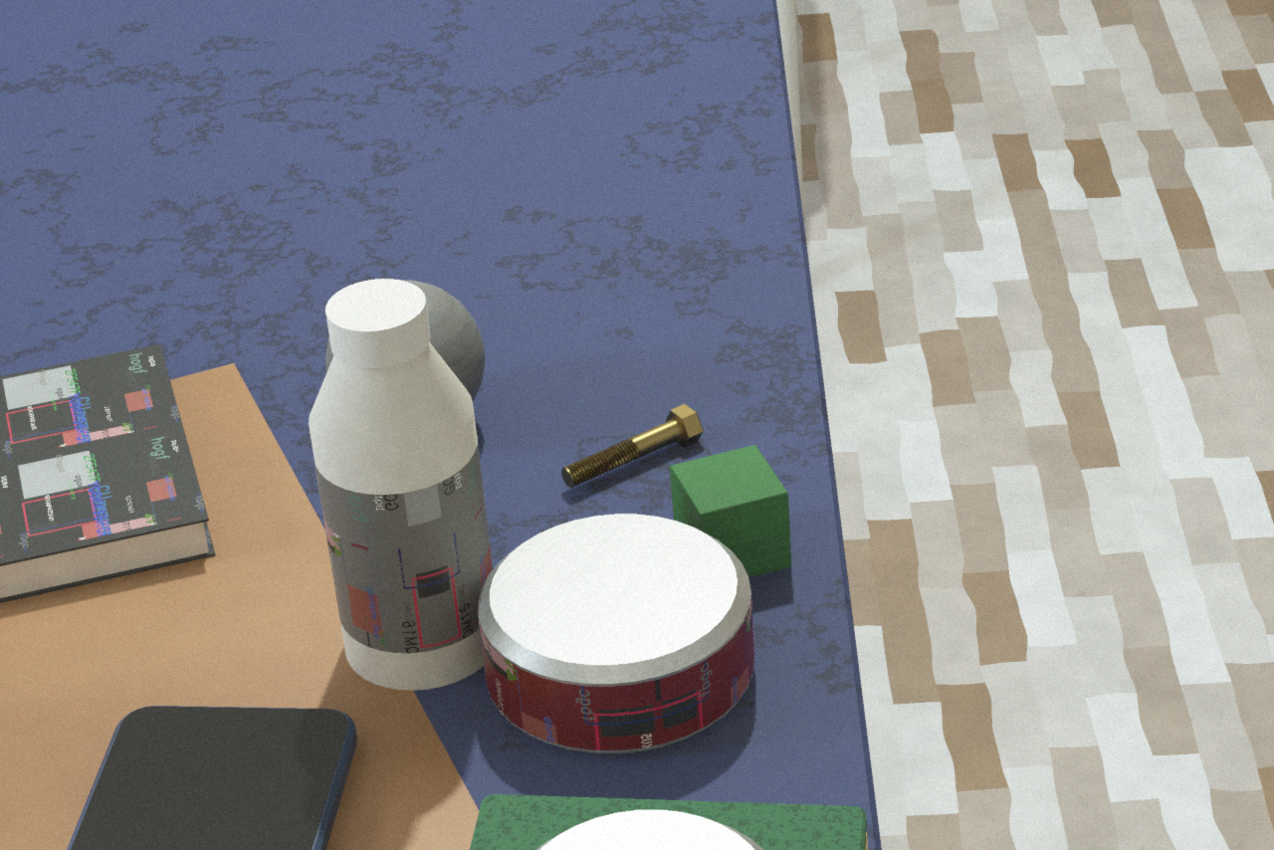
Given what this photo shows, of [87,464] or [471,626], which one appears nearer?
[471,626]

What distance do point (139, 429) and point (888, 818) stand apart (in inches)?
43.07

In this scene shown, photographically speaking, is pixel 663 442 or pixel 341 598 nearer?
pixel 341 598

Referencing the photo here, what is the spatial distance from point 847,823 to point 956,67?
7.469 feet

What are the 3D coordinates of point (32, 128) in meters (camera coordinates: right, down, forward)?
(-0.268, -0.131, 1.217)

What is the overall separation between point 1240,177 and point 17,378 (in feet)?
6.24

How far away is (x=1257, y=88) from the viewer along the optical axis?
2865mm

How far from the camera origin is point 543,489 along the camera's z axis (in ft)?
3.15

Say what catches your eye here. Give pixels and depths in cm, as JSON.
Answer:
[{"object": "bottle", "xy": [399, 492], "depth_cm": 82.9}, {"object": "can", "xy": [617, 633], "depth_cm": 83.2}]

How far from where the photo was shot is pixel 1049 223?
2662 mm

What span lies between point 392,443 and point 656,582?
95 mm

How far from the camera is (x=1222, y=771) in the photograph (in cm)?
199.2

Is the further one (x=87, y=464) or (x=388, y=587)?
(x=87, y=464)

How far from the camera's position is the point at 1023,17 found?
9.976ft

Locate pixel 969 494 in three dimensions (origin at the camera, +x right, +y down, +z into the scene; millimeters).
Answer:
(278, 58, 2299)

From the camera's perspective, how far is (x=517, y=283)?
3.537ft

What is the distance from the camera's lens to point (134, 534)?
3.037 feet

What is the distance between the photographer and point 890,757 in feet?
6.66
